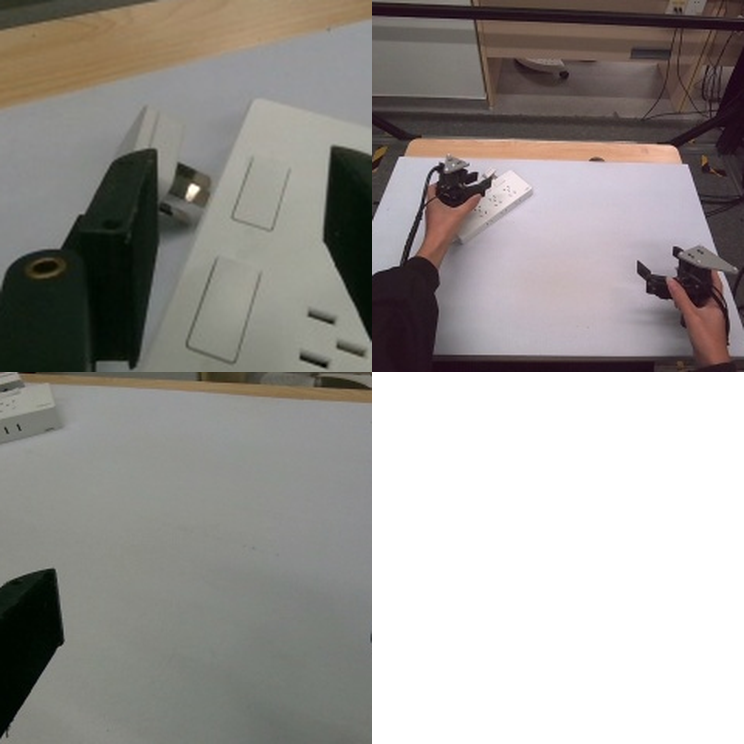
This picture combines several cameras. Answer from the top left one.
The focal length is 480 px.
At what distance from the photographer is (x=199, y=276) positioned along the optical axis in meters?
0.140

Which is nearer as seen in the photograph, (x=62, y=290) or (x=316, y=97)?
(x=62, y=290)

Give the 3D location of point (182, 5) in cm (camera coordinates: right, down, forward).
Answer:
(-0.2, -12.4, 31.9)

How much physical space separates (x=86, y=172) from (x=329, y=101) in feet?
0.404

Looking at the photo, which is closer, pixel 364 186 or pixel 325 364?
pixel 364 186

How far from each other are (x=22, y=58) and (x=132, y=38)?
6.7cm

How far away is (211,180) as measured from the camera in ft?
0.605

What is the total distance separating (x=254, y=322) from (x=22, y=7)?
1457 mm

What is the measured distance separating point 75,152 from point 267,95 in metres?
0.097

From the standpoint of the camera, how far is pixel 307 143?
0.584 feet

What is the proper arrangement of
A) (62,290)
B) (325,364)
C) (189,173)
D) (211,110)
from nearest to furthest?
(62,290), (325,364), (189,173), (211,110)

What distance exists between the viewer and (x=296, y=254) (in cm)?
14.7

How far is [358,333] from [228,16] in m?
0.240

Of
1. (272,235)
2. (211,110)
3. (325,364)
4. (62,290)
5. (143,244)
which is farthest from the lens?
(211,110)

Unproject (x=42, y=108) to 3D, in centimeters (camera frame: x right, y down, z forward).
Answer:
(-6.6, -3.6, 21.8)

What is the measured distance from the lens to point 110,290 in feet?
0.252

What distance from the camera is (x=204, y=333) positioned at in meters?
0.129

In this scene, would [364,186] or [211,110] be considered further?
[211,110]

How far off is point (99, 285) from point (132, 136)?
0.098 meters

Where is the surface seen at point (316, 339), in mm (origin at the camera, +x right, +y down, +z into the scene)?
(35, 42, 130)

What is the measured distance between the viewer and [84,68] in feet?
0.887

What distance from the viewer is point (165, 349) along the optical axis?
12.6cm

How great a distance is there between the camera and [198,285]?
13.8cm
